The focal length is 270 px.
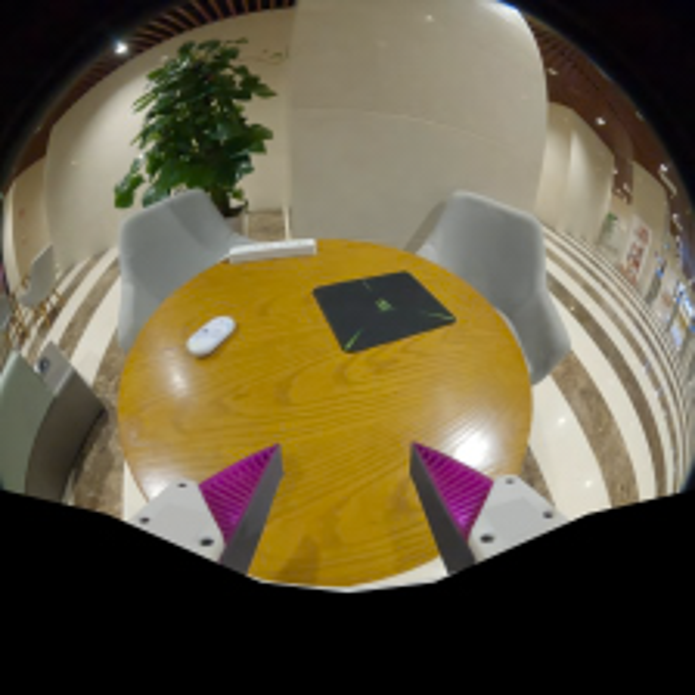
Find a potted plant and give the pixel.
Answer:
(197, 119)

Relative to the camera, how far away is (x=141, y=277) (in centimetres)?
89.9

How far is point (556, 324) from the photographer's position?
787 millimetres

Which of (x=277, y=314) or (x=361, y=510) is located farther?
(x=277, y=314)

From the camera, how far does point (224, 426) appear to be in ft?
1.149

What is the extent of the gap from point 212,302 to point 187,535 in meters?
0.570

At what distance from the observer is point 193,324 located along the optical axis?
495 millimetres

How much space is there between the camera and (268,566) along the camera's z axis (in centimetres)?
22.3

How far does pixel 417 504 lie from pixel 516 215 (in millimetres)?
1230

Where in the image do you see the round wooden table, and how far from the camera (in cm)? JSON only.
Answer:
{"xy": [311, 420], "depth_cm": 36.9}

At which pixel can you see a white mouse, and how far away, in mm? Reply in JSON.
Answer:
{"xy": [209, 333], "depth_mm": 449}

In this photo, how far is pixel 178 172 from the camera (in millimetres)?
954

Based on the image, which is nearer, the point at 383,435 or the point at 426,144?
the point at 383,435

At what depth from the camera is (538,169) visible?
1008 mm

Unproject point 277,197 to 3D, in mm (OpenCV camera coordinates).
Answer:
(-911, -1938, 3059)

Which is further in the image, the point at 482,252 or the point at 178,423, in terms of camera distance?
the point at 482,252

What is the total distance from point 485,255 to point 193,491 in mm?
1292

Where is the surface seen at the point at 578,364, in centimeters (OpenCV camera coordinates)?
(203.1, 15.9, 172.0)

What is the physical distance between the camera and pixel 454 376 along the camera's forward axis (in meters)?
0.432

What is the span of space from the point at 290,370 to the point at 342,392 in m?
0.093
